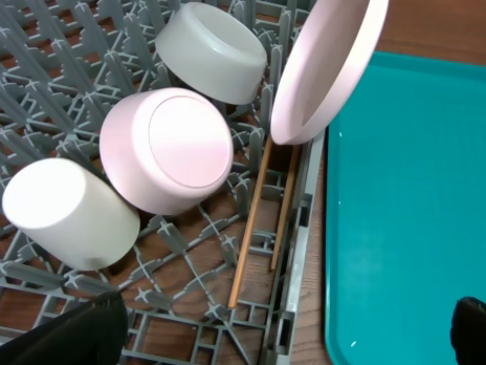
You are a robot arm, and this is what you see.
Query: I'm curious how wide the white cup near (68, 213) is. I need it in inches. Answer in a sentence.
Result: The width across the white cup near (68, 213) works out to 2.6 in.
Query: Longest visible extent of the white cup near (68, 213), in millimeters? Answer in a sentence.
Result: Tip to tip, the white cup near (68, 213) measures about 103 mm.
